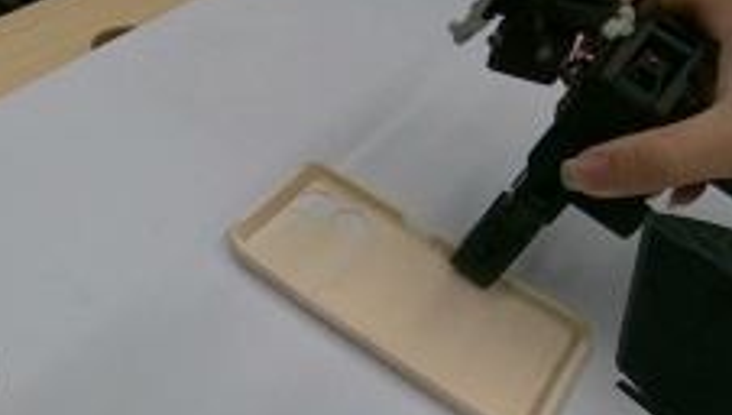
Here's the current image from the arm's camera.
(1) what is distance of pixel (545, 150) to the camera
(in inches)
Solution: 11.6 in
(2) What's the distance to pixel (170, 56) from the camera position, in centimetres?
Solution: 44.1 cm
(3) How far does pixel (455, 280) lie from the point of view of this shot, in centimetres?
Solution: 36.5 cm
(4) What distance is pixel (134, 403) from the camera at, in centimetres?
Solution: 27.6 cm
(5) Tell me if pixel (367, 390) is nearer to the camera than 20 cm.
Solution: No
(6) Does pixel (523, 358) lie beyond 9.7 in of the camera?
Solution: Yes
